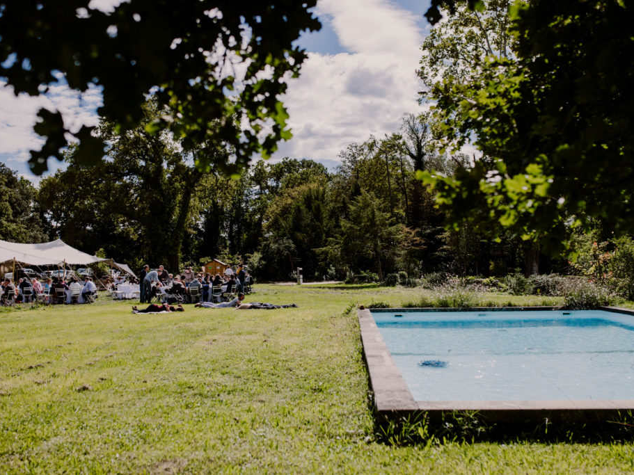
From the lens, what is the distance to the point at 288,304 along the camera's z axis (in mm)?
15622

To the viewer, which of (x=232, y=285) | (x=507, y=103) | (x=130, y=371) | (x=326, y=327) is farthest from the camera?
(x=232, y=285)

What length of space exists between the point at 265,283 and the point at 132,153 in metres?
15.0

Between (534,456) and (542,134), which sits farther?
(534,456)

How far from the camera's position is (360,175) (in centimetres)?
4352

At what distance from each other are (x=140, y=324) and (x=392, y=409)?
9023mm

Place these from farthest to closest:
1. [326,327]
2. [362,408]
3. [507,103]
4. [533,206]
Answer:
[326,327], [362,408], [507,103], [533,206]

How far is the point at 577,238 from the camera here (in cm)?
1810

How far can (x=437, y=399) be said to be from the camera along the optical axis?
6.95m

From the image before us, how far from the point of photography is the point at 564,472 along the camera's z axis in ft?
10.6

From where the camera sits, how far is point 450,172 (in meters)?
39.8

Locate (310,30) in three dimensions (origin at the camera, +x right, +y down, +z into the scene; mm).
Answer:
(-36, -1165, 2330)

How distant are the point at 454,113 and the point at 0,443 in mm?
5059

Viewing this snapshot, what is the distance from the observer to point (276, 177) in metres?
59.0

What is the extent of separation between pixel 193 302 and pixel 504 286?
1464cm

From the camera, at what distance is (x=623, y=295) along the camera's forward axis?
50.8 feet

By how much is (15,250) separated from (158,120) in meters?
25.2

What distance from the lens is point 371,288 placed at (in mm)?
24657

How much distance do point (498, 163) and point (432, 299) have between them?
12.8 metres

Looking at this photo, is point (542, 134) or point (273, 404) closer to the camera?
point (542, 134)

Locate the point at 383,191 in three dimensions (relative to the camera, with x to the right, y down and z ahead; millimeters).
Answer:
(6767, -4707, 42475)

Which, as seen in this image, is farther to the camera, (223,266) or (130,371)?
(223,266)

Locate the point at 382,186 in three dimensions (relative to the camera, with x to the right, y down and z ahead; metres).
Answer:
(6.68, -5.19, 42.35)
